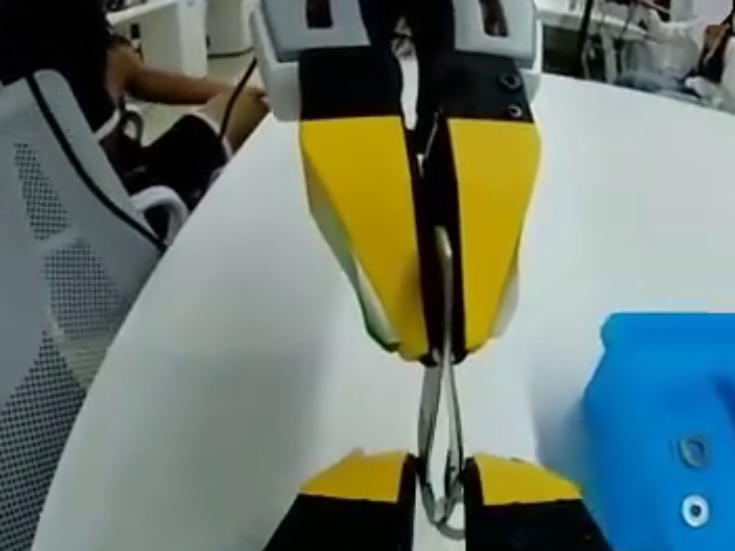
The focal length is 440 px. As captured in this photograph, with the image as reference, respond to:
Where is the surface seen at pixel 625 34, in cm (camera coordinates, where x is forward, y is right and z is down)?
(164.8, 121.2, -118.8)

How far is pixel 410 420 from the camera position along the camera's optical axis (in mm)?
201

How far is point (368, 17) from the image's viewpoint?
10.0cm

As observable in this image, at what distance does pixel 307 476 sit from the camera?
18.0 cm

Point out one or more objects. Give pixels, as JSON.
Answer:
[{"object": "tweezers", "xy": [435, 372]}]

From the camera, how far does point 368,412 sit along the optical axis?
8.07 inches

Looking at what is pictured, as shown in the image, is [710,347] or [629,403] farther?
[710,347]

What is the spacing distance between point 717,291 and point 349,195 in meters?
0.32

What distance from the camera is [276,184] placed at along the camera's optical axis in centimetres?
36.7

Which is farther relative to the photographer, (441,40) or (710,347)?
(710,347)

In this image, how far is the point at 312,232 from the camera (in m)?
0.32

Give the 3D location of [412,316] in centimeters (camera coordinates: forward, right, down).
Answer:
(8.0, 0.8, 0.7)

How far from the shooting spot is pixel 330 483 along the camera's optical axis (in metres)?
0.09

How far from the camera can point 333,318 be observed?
9.93 inches

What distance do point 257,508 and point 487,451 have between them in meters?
0.11

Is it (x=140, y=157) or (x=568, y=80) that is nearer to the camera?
(x=568, y=80)

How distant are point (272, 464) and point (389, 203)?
15.0cm

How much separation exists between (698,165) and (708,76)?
5.920 ft
